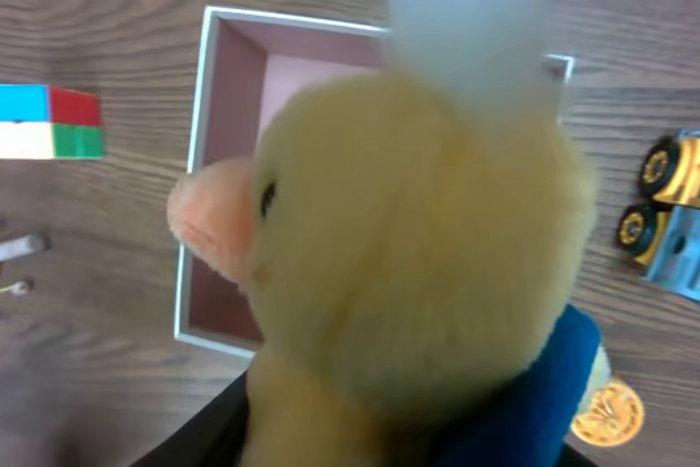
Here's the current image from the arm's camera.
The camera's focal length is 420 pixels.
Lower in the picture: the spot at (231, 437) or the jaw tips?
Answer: The spot at (231, 437) is lower in the picture.
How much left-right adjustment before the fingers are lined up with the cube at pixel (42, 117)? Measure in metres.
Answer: For the cube at pixel (42, 117): 0.223 m to the left.
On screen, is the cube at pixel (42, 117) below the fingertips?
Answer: No.
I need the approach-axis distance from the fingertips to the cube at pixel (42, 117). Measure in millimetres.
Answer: 222 mm ahead.
